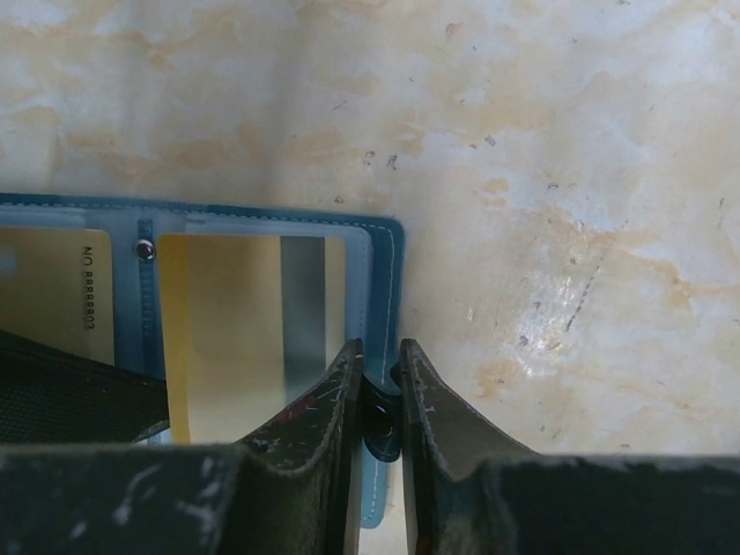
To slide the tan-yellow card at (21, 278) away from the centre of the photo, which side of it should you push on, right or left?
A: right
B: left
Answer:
A
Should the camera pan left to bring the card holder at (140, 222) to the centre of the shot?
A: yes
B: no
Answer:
A
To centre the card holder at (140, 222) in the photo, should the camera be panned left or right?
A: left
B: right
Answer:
A
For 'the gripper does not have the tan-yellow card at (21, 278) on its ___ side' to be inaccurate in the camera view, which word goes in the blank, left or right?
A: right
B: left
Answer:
B
